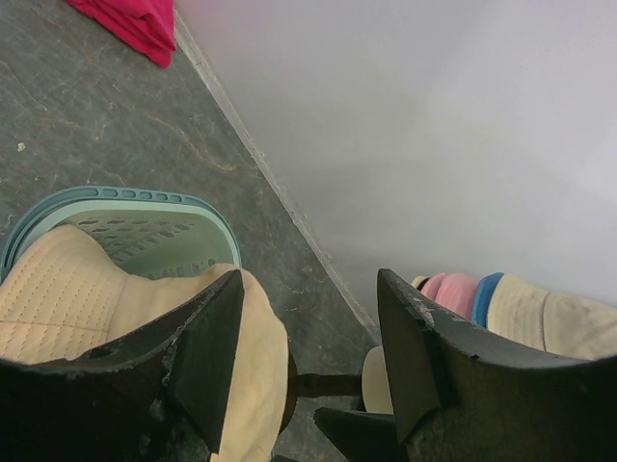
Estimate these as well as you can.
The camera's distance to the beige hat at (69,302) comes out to twenty-one centimetres.
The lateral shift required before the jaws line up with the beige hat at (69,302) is fourteen centimetres left.
